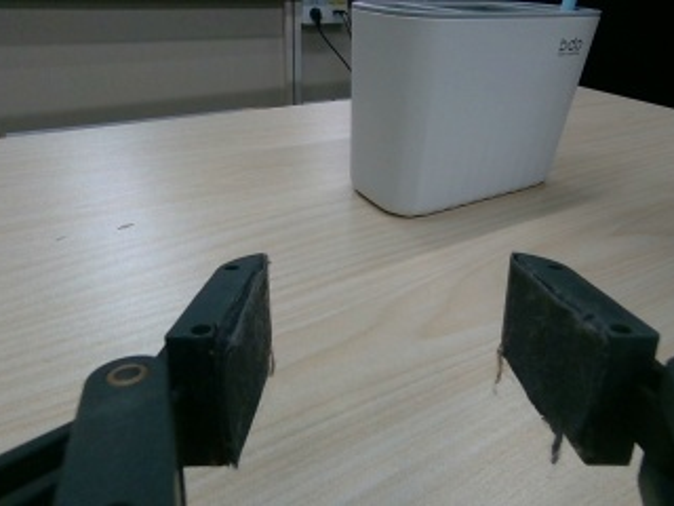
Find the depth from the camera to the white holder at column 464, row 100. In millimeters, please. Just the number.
246
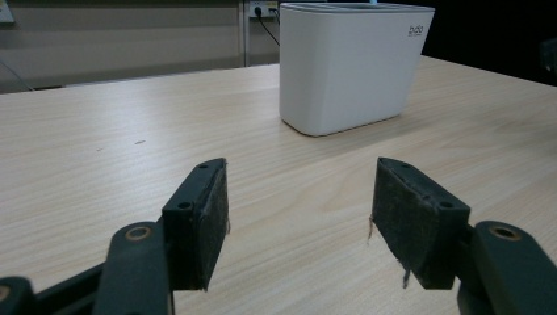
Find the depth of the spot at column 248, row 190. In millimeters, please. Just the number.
207
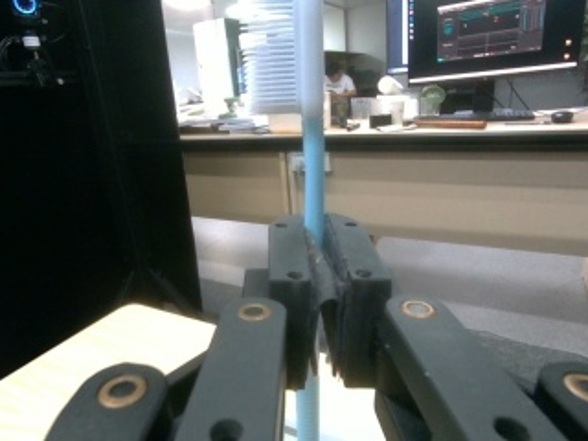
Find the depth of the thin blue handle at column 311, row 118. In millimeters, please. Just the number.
94
